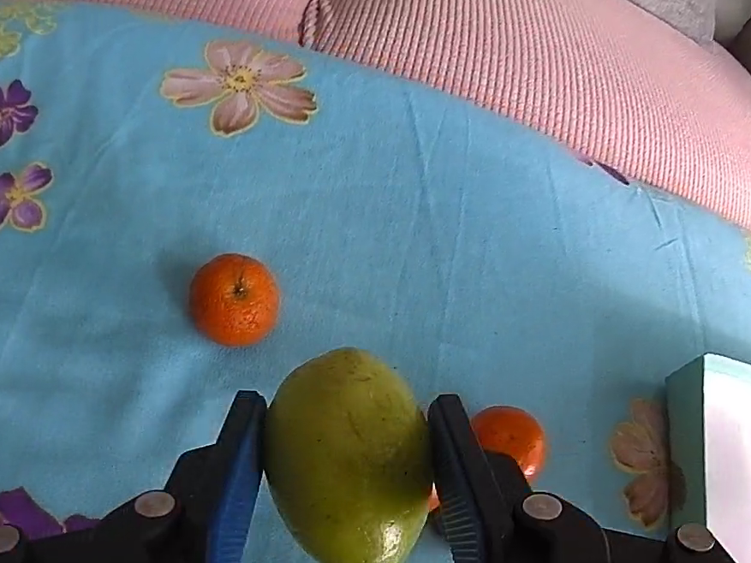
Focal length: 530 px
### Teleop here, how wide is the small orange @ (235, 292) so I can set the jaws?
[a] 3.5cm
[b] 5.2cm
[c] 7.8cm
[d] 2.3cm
[a] 3.5cm

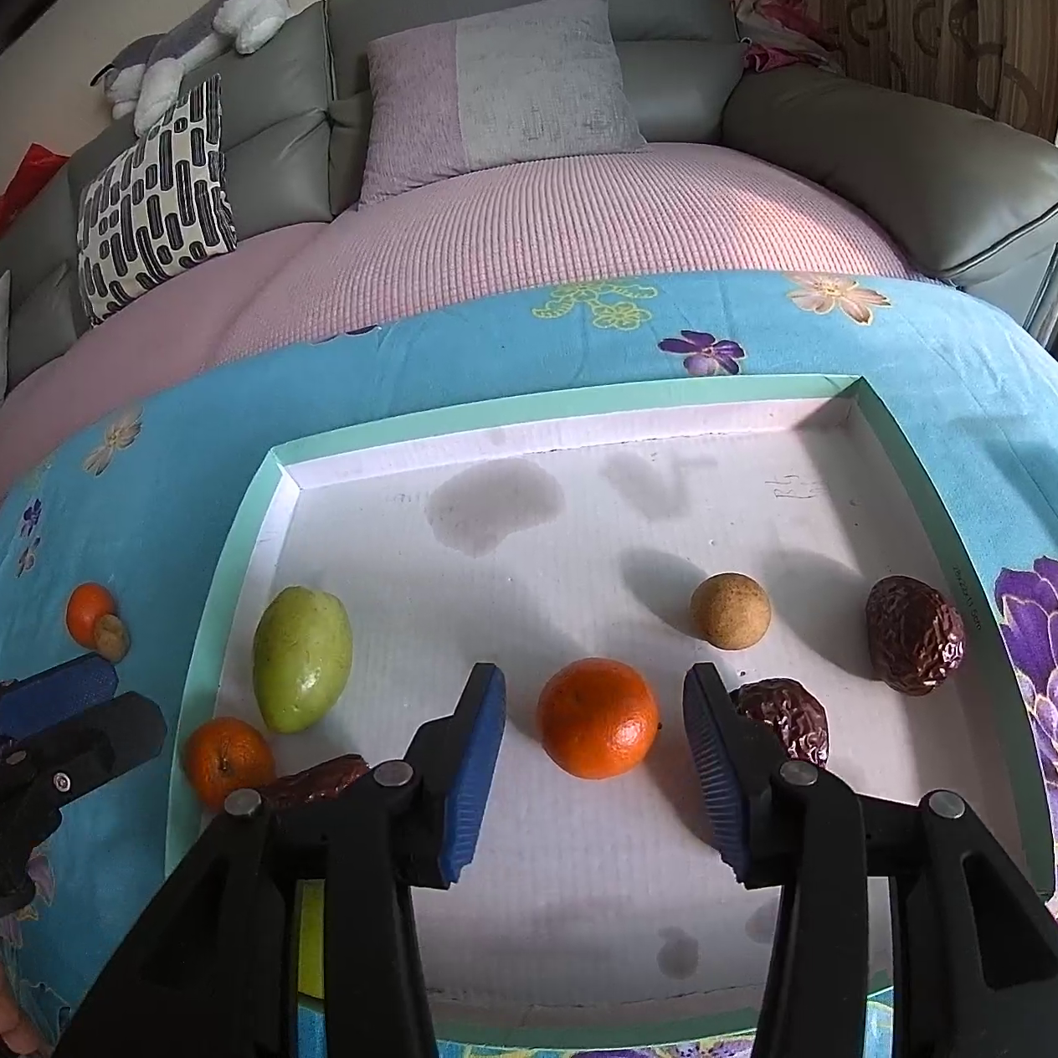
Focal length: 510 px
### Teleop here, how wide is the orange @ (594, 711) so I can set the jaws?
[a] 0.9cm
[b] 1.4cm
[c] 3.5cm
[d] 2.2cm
[c] 3.5cm

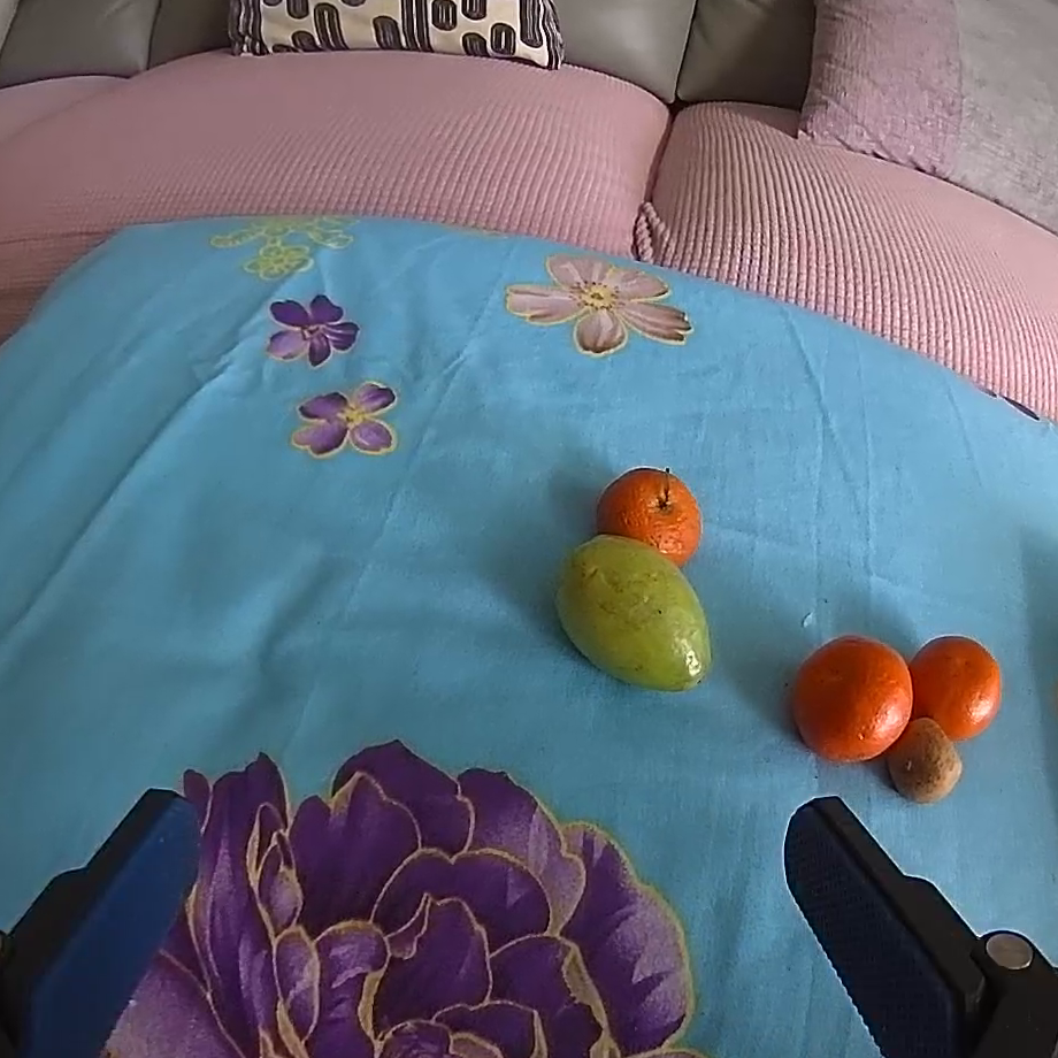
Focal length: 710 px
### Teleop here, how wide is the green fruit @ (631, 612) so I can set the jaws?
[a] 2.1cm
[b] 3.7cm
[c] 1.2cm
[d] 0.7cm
[b] 3.7cm

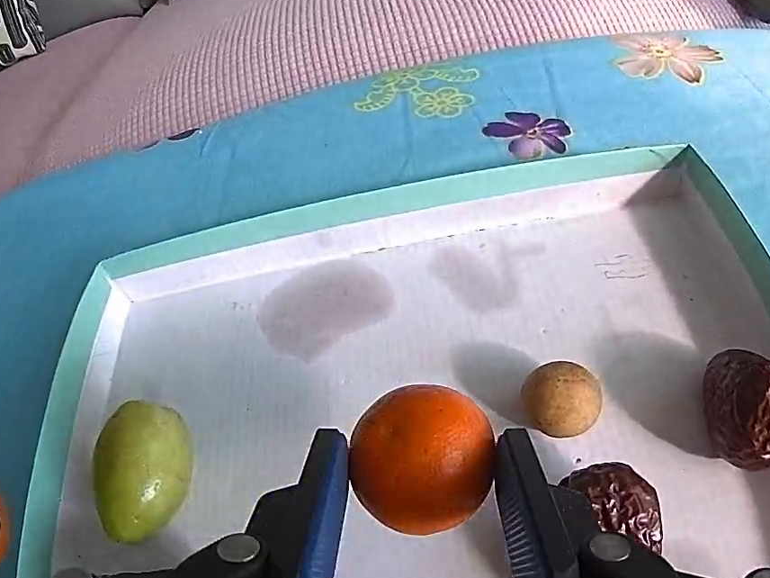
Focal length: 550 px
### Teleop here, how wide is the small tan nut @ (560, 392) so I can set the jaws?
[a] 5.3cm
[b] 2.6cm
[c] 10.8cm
[b] 2.6cm

